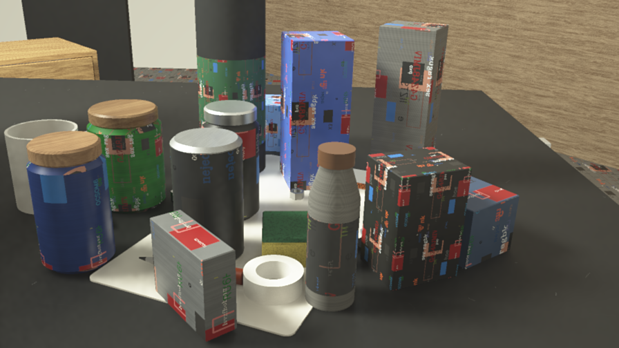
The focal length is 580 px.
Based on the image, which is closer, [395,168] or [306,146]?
[395,168]

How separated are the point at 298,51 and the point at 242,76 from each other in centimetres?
9.0

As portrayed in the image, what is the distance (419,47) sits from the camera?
27.24 inches

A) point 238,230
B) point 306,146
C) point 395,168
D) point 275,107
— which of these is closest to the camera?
point 395,168

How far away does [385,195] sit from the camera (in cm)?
51.3

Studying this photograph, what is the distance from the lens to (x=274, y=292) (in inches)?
19.38

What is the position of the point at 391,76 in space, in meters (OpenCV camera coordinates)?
(0.102, -0.121, 0.719)

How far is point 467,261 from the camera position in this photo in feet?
1.844

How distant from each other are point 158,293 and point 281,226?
13.0 cm

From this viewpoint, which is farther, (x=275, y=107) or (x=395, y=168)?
(x=275, y=107)

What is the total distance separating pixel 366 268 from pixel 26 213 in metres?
0.388

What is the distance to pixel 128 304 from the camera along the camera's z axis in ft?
1.623

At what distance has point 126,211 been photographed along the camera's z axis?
2.133 ft

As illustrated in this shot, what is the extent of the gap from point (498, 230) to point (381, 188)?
0.144m

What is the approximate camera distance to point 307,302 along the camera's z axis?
50.4 centimetres

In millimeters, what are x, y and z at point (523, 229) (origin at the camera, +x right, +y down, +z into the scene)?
(240, 63, 650)

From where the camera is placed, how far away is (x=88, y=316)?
0.478m

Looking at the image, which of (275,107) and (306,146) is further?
(275,107)

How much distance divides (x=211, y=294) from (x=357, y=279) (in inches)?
6.27

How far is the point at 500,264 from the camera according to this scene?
1.893ft

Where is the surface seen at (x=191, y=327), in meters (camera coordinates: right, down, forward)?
(-0.095, 0.125, 0.468)

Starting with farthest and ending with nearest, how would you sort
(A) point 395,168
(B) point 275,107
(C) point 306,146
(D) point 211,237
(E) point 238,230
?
(B) point 275,107 → (C) point 306,146 → (E) point 238,230 → (A) point 395,168 → (D) point 211,237

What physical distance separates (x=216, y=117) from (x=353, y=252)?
21.4 cm
